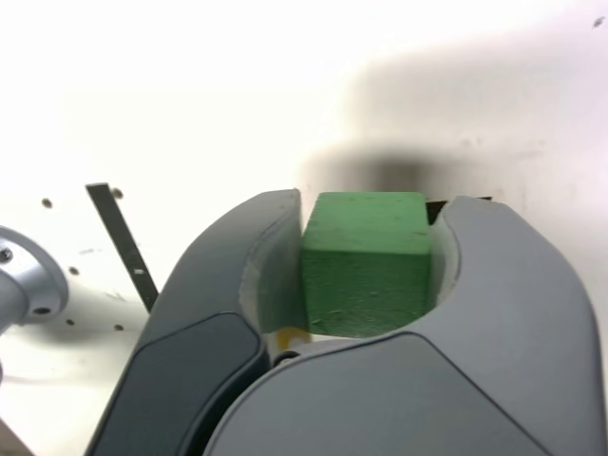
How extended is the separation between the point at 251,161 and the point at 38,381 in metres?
0.387

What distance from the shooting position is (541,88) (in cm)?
20.7

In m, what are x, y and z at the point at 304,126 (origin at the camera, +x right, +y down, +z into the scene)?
(0.002, -0.065, 0.236)

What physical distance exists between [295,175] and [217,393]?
0.203m

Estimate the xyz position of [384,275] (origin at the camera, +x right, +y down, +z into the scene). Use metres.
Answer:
(0.025, 0.014, 0.113)

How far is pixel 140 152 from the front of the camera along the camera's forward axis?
25.9 cm

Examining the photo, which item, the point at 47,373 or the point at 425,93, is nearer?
the point at 425,93

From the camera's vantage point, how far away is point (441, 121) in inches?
8.78

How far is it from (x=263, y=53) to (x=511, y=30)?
0.445 ft

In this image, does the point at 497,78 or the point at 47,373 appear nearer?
the point at 497,78

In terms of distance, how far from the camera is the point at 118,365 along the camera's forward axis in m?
0.387

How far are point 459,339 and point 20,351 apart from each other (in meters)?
0.484

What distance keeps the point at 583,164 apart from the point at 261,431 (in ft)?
0.847

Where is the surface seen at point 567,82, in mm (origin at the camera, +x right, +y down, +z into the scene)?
(148, -81, 204)

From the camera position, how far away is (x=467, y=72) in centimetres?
20.8

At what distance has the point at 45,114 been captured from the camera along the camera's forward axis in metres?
0.253

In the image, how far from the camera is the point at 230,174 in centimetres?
25.9

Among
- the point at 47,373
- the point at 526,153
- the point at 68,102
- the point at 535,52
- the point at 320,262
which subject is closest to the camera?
the point at 320,262

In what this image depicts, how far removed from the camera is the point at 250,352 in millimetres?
66

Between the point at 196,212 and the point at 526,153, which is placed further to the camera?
the point at 196,212

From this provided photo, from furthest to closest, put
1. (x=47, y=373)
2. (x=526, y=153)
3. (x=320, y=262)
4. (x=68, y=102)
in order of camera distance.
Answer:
(x=47, y=373)
(x=68, y=102)
(x=526, y=153)
(x=320, y=262)

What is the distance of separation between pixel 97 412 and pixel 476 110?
50.6 cm

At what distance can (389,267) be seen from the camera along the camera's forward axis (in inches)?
4.37
